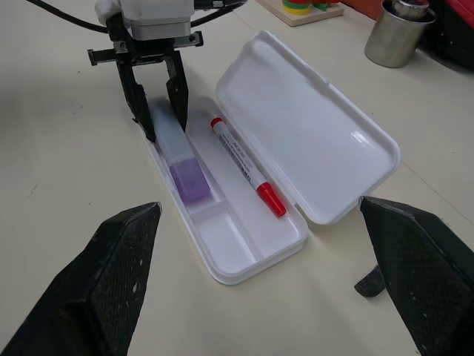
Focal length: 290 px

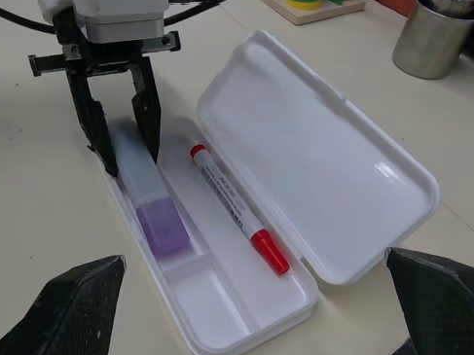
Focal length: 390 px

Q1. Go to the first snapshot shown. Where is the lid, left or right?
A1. right

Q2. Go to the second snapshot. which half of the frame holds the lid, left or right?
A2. right

